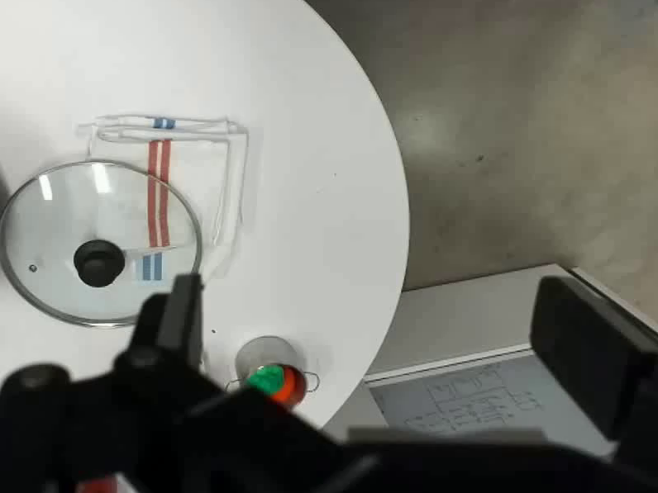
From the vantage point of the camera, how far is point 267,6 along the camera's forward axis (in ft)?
2.207

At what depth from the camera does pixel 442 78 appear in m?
1.518

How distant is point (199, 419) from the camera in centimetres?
9.1

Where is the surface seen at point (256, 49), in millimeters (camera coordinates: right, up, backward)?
(-84, 229, -690)

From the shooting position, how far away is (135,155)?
0.662 meters

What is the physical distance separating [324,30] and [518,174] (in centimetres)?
113.2

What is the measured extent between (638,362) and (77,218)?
68.9 centimetres

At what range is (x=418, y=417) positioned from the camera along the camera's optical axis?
4.455 ft

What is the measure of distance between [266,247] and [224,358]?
18.6 cm

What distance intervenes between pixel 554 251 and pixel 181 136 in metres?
1.458

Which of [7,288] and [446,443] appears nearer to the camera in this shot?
[446,443]

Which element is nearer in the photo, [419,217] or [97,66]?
[97,66]

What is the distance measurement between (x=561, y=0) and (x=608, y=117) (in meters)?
0.362

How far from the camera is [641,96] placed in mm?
1707

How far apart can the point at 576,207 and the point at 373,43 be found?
79.7cm

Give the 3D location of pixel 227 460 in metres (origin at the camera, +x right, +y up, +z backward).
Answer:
(-0.015, -0.031, -0.087)

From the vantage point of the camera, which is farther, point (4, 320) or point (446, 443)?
point (4, 320)

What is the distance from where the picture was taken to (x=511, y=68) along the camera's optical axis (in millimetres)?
1561

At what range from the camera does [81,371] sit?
2.674ft

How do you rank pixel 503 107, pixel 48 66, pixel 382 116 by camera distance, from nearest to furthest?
pixel 48 66 < pixel 382 116 < pixel 503 107

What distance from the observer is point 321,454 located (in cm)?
8.6

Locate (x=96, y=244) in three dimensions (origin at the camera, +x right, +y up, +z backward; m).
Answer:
(-0.275, 0.002, -0.691)

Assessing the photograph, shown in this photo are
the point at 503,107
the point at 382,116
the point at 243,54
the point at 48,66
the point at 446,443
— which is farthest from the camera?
the point at 503,107
